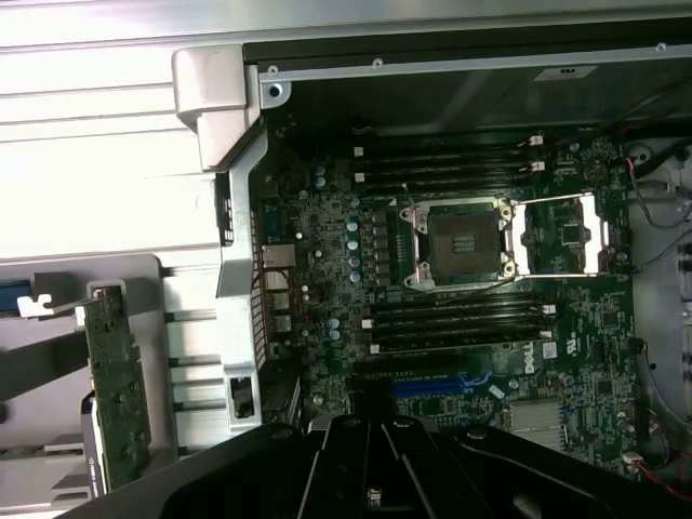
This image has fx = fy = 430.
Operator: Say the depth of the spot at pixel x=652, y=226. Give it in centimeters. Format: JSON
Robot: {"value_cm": 36.3}
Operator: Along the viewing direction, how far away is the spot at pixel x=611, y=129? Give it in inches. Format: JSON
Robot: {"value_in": 14.1}
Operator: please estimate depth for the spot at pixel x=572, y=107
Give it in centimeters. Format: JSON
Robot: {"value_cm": 31.0}
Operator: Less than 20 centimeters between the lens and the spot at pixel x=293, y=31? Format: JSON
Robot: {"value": false}
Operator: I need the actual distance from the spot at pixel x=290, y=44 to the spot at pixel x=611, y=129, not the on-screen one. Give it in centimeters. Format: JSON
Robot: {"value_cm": 29.8}
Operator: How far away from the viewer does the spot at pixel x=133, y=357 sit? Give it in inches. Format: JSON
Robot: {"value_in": 13.4}
